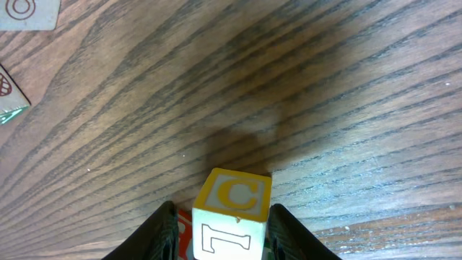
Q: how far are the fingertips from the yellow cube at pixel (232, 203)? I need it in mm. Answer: 6 millimetres
